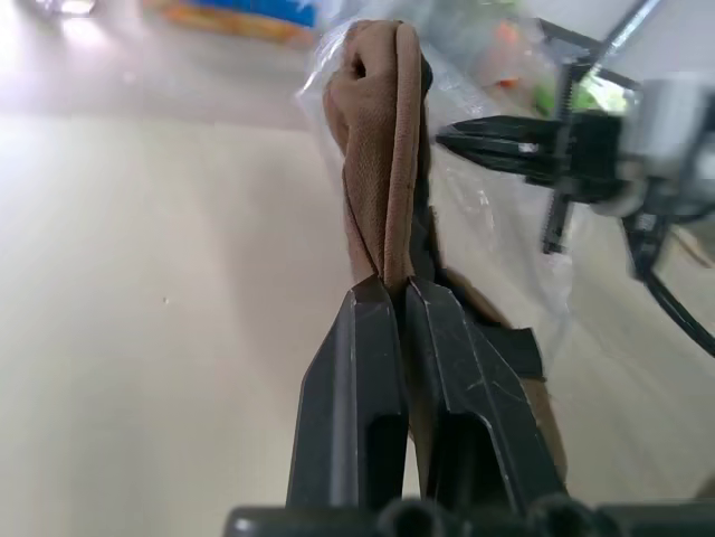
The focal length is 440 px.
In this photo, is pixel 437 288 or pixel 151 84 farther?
pixel 151 84

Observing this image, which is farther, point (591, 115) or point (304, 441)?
point (591, 115)

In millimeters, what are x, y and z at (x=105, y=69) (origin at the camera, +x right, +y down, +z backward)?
(-184, -147, -320)

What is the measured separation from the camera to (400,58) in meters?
0.107

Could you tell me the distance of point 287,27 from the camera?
417 mm

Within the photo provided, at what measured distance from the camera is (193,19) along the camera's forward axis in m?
0.381

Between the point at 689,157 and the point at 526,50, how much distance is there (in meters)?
0.387

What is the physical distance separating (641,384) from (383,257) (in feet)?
1.160

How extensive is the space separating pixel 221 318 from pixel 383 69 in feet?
0.565

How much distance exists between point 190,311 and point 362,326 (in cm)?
18.8

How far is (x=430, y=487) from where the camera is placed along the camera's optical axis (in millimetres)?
65

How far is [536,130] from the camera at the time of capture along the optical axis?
0.844ft

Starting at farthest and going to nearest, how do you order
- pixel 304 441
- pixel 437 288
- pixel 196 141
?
1. pixel 196 141
2. pixel 437 288
3. pixel 304 441

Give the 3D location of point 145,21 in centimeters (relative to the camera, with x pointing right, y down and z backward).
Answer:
(-17.9, -21.1, -37.0)

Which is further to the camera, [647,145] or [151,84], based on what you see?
[151,84]

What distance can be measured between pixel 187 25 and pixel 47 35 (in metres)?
0.111

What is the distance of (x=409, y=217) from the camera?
0.315 ft

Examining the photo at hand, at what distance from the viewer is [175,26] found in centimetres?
38.1

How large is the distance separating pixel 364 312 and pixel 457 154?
0.232m

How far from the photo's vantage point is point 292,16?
408mm

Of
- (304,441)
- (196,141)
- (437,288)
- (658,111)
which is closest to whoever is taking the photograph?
(304,441)

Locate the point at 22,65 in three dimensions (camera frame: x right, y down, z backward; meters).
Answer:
(-0.224, -0.137, -0.292)

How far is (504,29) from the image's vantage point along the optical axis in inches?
19.53
